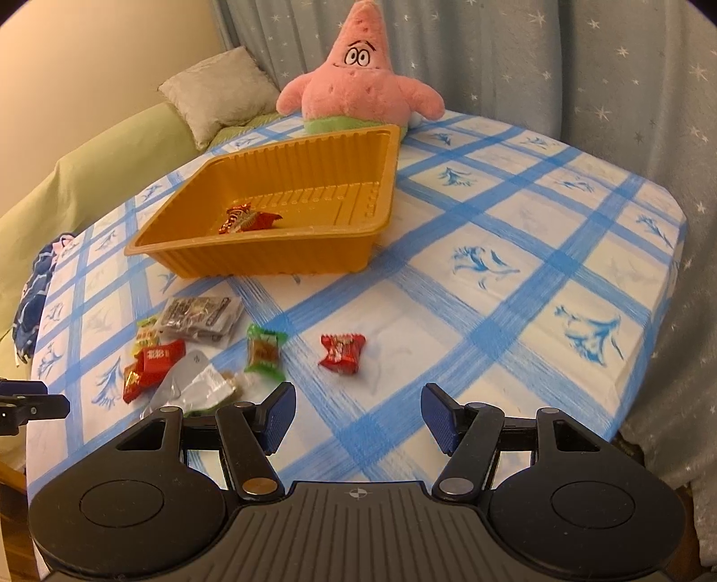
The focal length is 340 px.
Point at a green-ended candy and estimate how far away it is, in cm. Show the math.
Pixel: (265, 352)
Opposite edges: (247, 351), (280, 353)
Apparent size = sqrt((280 - 247)^2 + (353 - 351)^2) = 33 px
Physical size: about 2.4 cm
Distance from the camera = focal length * physical size / apparent size = 340 * 2.4 / 33 = 24.7 cm
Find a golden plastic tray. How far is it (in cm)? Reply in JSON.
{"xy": [188, 259], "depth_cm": 30.1}
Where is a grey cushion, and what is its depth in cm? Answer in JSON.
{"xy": [220, 93], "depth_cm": 106.6}
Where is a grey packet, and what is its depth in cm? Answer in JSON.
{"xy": [199, 318], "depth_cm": 25.8}
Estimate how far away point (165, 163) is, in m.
1.167
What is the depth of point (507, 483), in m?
0.055
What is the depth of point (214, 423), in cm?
8.5
